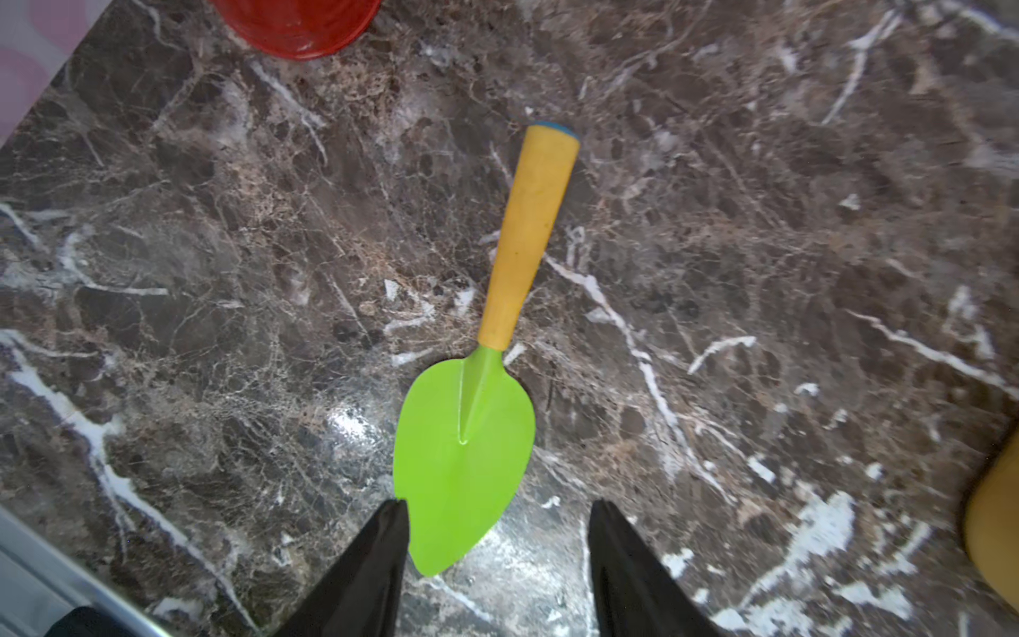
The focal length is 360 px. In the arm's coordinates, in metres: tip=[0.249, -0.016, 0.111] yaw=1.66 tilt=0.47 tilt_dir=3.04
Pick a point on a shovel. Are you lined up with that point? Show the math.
Shovel: pixel (465, 430)
Spot straight below the gripper: (480, 416)
Error right in the image ≈ -0.008 m
Error up in the image ≈ -0.007 m
Image right, in the arm's axes = (cos(yaw), sin(yaw)) = (cos(1.66), sin(1.66)) = (-0.089, 0.996)
Image up, in the arm's axes = (-sin(yaw), cos(yaw)) = (-0.996, -0.089)
Move = error right × image right + error up × image up = -0.008 × (-0.089, 0.996) + (-0.007) × (-0.996, -0.089) = (0.008, -0.007) m
Target = tip + move = (0.249, -0.016) + (0.008, -0.007) = (0.257, -0.023) m
Length of the move = √(0.008² + (-0.007)²) = 0.011 m
Lined up (within 0.02 m)? 0.011 < 0.02, so yes
